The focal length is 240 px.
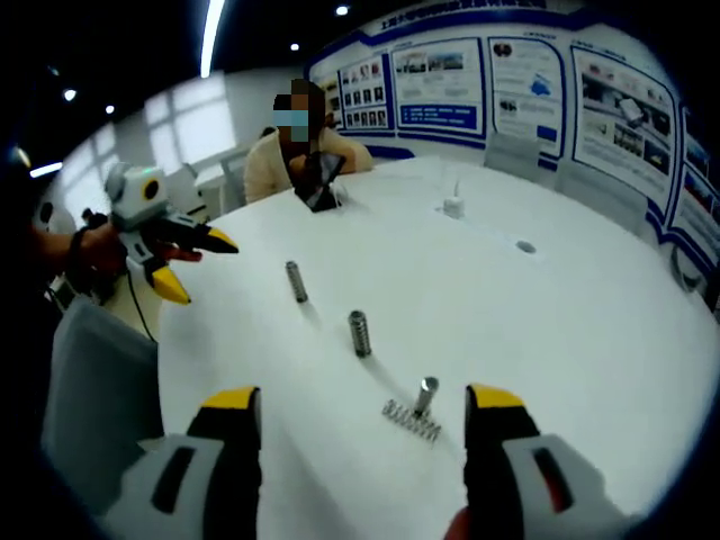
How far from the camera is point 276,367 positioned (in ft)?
0.728

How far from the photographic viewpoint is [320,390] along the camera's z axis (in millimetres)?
200

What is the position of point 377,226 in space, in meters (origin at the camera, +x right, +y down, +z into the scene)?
(0.026, -0.100, 0.443)

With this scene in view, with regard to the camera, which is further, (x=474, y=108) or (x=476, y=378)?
(x=474, y=108)

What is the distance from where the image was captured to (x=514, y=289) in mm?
276

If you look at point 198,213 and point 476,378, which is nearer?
point 476,378

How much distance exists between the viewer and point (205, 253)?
44.5cm

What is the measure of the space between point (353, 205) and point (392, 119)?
2624 mm

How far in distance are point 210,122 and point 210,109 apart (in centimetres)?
24.1

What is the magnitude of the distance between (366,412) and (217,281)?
0.325 meters

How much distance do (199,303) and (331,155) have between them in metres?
0.446

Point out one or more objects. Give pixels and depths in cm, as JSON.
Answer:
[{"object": "person", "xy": [296, 147], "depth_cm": 70.2}]

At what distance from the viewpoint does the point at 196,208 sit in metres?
3.320

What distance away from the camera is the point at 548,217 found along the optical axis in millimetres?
453

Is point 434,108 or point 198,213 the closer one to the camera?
point 434,108

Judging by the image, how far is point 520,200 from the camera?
1.757ft

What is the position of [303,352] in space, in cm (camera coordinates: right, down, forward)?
(-6.4, 7.8, 23.6)

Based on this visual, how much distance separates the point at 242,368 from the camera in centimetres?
22.1
